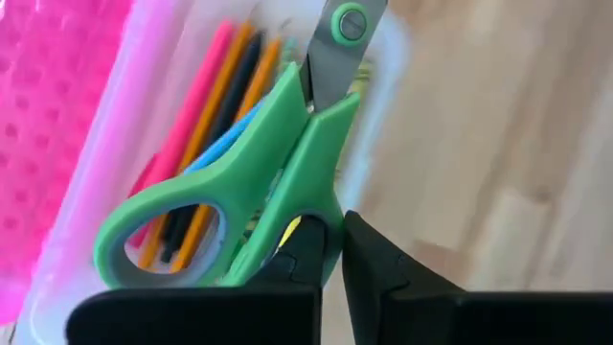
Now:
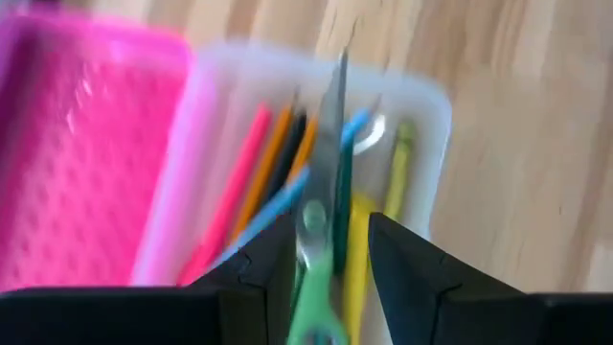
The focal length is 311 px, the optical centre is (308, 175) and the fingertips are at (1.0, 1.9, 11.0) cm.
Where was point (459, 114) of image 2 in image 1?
[412, 54]
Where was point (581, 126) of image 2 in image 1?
[505, 84]
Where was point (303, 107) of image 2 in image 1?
[258, 33]
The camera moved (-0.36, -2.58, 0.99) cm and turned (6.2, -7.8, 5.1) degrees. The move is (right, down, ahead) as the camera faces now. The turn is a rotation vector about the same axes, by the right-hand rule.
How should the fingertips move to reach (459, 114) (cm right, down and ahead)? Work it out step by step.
Same point in image 1: (412, 54)
Lens distortion: small
Without the rotation = (412, 54) rotated by (-6.2, 7.8, -5.1) degrees = (446, 75)
Shift in y = 75 − 114 = -39 px
Pixels from centre = 75 − 175 = -100 px
Depth = (focal length × move down − pixels from centre × move ahead) / shift = (311 × (-2.58) − (-100) × 0.99) / (-39) = (-802.38 − (-99)) / (-39) = -703.38 / (-39) = 18.0 cm
Right of the camera = (x − centre x) × depth / focal length = (459 − 308) × 18.0 / 311 = 8.7 cm
Down from the camera = (y − centre y) × depth / focal length = (114 − 175) × 18.0 / 311 = -3.5 cm
Offset = (right, down, depth) − fingertips = (8.7, -3.5, 18.0) − (1.0, 1.9, 11.0) = (7.7, -5.4, 7.0) cm
Is that point where the fingertips would close? no
